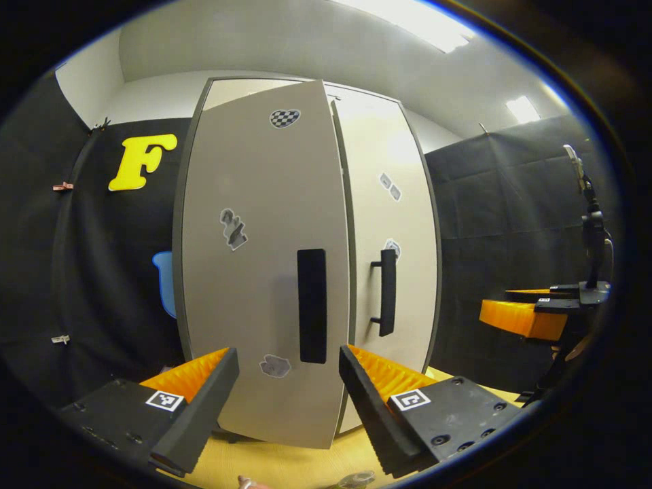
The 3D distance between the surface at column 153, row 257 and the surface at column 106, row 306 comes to 328 mm.
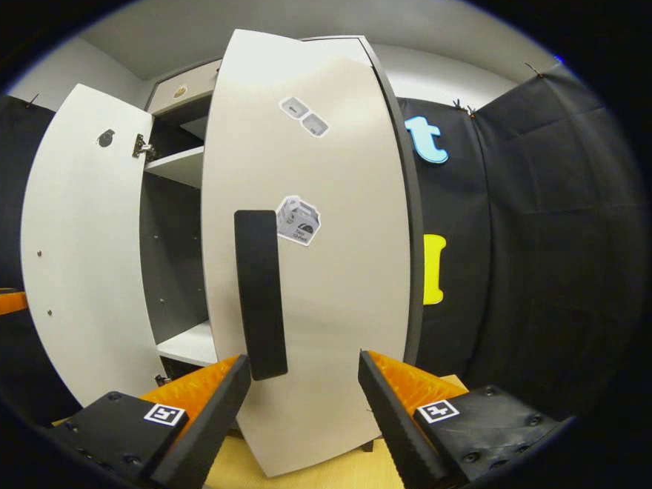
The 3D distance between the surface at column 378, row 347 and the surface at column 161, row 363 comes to 454 mm.
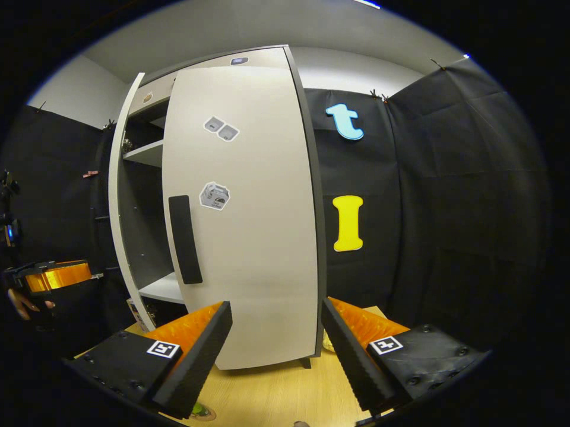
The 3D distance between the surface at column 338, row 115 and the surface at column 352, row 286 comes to 1170 mm.
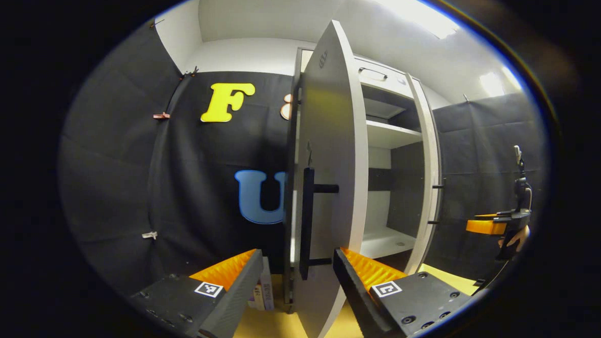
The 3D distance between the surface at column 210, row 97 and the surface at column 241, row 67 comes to 356 mm.
